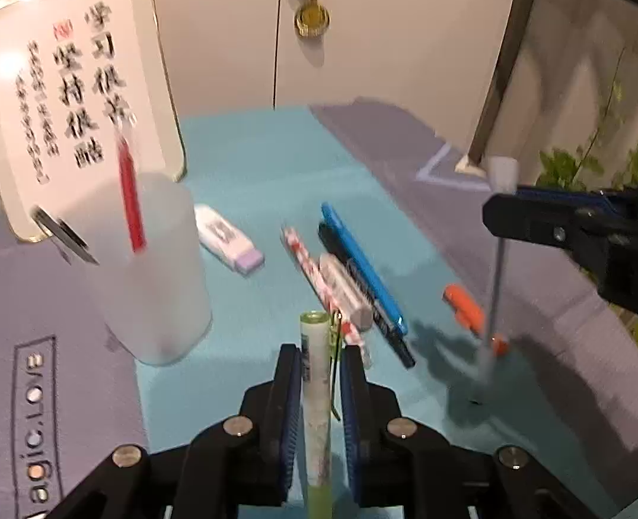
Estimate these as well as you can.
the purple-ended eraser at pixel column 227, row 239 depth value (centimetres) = 27.0
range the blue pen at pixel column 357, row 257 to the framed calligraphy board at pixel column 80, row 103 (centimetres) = 28.7
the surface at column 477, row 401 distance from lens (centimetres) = 20.6
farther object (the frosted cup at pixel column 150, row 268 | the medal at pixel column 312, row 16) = medal
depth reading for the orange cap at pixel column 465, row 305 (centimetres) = 25.2
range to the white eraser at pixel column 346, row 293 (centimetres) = 24.3
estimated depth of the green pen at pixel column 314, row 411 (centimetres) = 12.7
